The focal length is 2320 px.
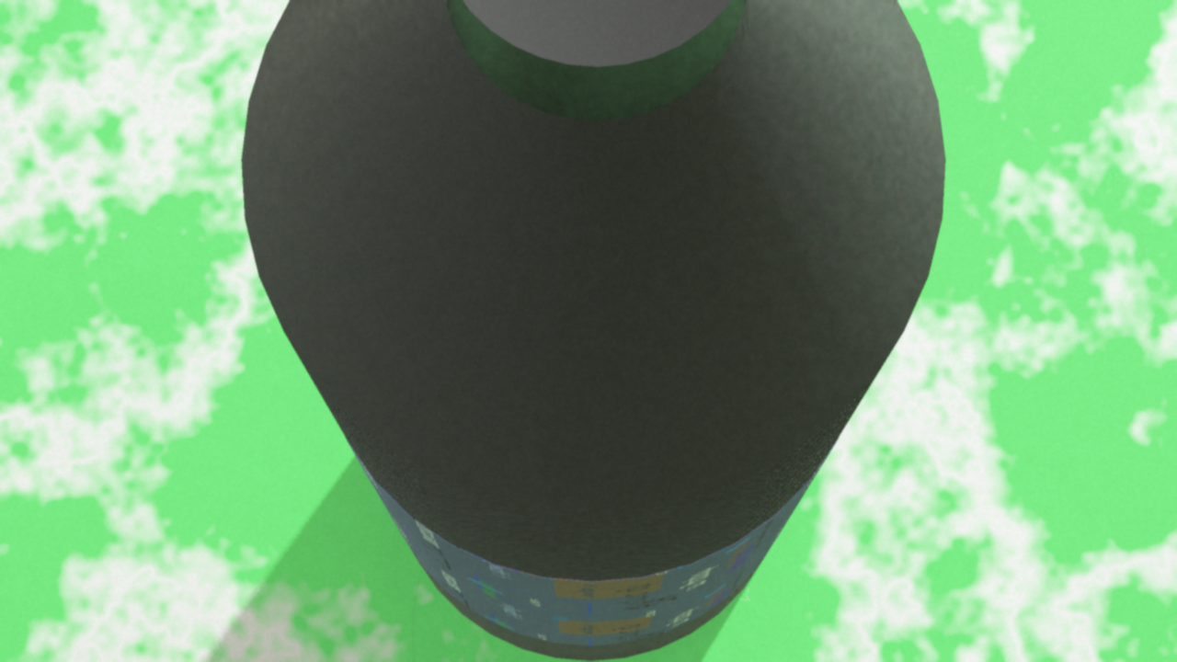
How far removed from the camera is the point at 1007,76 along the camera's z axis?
0.536 meters

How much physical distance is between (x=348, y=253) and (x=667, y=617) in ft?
0.607

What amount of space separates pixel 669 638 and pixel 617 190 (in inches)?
10.47

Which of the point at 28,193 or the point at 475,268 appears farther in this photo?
the point at 28,193

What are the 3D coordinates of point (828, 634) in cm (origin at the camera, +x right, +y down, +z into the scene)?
(5.3, 6.7, 50.8)

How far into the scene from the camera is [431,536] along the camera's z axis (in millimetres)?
365

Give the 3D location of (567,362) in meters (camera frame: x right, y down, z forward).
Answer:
(-0.002, 0.004, 0.259)

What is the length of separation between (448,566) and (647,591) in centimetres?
4.2

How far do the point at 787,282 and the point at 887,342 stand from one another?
2.7 cm

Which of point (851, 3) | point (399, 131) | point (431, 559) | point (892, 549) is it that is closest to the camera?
point (399, 131)

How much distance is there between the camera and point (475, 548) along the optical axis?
34.5 cm

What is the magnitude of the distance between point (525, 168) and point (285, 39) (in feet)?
0.197

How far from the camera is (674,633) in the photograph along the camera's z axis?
48.2cm

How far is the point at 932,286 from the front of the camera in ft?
1.722

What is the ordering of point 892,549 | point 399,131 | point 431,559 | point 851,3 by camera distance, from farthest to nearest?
point 892,549 > point 431,559 > point 851,3 > point 399,131

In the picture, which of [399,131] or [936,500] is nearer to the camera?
[399,131]

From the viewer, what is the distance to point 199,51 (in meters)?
0.537

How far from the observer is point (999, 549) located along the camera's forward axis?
1.679 ft

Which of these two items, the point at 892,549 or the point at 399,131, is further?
the point at 892,549

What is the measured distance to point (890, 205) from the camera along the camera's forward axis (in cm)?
27.3

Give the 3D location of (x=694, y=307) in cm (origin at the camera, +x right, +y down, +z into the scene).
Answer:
(1.2, -0.3, 25.4)

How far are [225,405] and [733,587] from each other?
0.431 ft

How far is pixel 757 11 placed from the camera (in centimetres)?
23.9
